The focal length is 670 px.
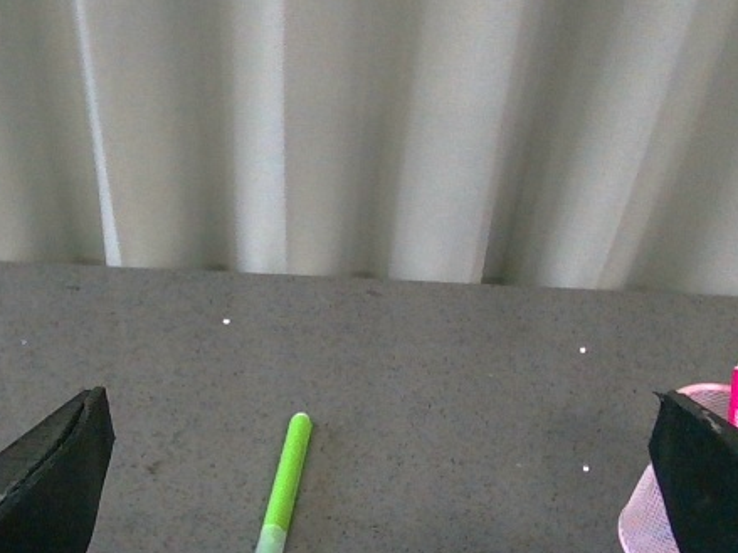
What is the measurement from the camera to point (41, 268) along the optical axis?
2.050 ft

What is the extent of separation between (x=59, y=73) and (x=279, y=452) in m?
0.376

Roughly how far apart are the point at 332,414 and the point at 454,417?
0.090 metres

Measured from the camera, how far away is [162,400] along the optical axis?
0.485 m

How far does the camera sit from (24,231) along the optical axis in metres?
0.624

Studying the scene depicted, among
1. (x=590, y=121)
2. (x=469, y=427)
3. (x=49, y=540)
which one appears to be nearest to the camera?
(x=49, y=540)

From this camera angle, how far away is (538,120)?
2.051 ft

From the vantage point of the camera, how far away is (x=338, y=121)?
0.577 m

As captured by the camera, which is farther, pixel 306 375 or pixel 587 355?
pixel 587 355

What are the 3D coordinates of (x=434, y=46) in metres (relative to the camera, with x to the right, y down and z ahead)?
(0.052, -0.186, 0.548)

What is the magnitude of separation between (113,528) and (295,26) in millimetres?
379

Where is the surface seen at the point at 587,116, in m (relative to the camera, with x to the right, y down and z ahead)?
(0.190, -0.140, 0.602)

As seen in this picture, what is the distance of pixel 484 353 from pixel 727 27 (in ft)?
1.109

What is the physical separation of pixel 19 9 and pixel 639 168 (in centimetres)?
54.5

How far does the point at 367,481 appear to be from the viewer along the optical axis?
1.441ft

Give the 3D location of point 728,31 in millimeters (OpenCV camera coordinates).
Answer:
(299, -205, 581)

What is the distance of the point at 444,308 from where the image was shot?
0.622 meters

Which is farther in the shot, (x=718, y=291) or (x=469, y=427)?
(x=718, y=291)

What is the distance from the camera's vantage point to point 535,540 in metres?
0.417

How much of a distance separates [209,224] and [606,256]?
1.258 ft

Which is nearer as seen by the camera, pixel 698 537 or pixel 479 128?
pixel 698 537

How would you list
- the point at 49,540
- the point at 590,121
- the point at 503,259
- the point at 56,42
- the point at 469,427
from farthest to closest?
the point at 503,259 → the point at 590,121 → the point at 56,42 → the point at 469,427 → the point at 49,540

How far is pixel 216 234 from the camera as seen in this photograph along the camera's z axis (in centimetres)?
65.7
